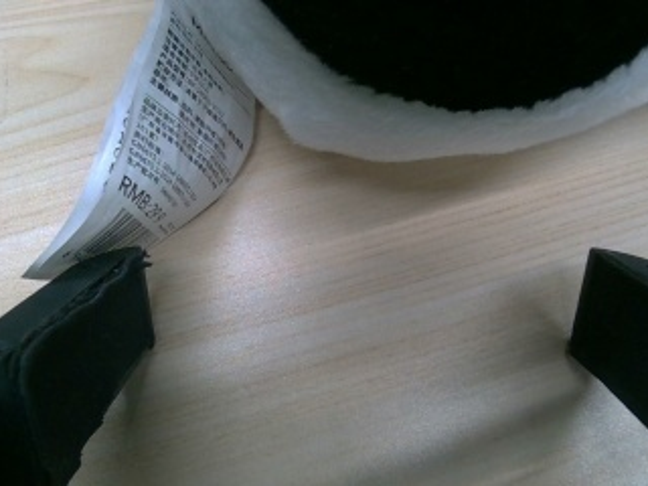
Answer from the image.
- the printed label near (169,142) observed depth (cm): 9.2
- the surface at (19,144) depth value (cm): 12.2
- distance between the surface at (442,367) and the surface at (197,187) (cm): 6.9
